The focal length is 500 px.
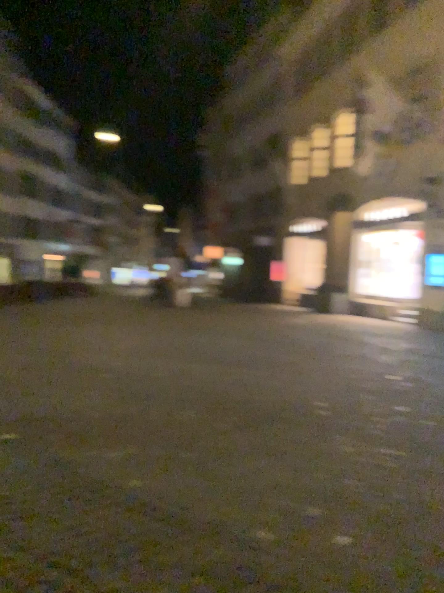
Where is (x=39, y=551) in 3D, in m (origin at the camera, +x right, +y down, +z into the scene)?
(-0.96, 1.38, 2.64)

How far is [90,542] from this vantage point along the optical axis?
8.93 feet

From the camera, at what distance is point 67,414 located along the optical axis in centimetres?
480

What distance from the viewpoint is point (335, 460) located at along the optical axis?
3865 mm

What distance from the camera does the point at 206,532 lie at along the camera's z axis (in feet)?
9.28

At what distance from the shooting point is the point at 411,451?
407 centimetres

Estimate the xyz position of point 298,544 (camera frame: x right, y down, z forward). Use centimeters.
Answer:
(42, 139, 274)

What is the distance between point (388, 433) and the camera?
4.49 m

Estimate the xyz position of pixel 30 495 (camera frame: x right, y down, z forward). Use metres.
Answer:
(-1.24, 1.34, 3.26)

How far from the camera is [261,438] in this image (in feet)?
14.2

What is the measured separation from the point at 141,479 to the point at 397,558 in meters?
1.72

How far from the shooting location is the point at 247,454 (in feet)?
13.0

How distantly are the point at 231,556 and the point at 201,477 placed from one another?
946 millimetres

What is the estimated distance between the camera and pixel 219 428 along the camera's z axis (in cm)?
454
